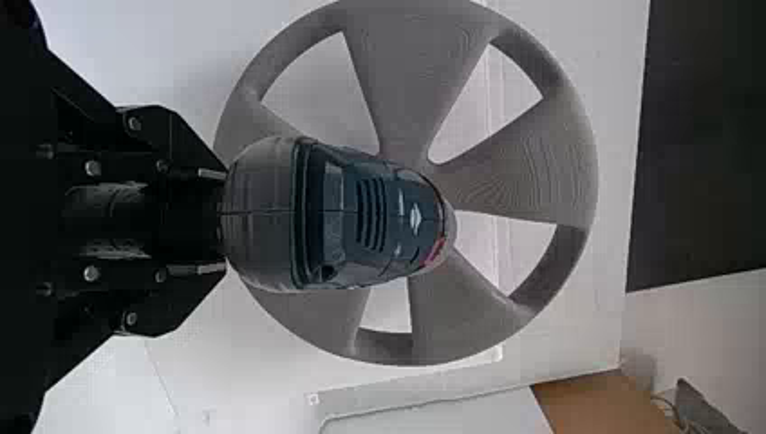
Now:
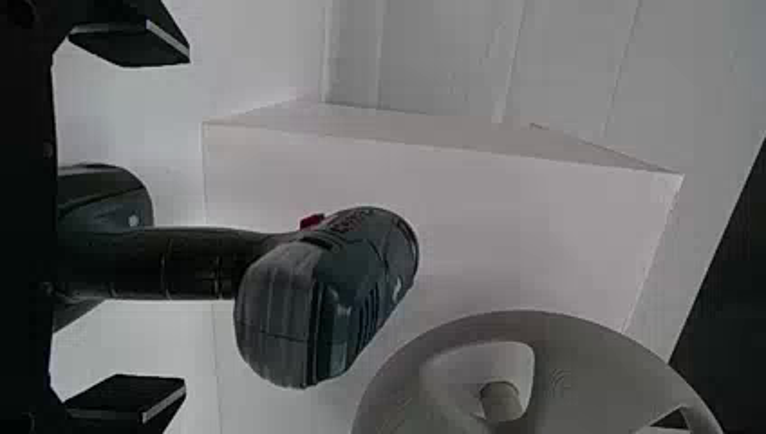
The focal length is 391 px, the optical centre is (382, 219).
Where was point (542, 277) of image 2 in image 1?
hidden
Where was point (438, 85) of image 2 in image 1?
out of view
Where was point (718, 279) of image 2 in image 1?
[654, 117]
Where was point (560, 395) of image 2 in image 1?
[376, 58]
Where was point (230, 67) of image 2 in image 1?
out of view
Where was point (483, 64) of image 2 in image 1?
out of view
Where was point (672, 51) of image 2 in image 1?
out of view
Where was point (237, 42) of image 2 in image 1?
out of view
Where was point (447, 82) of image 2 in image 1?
out of view
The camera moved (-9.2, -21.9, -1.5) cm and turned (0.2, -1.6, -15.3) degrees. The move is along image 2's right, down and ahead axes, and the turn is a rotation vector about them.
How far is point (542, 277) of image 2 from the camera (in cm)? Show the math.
In image 1: hidden, so can't triangulate
Depth by eye ≈ 35.8 cm
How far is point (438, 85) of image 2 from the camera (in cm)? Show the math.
In image 1: out of view, so can't triangulate
Depth by eye ≈ 86.2 cm
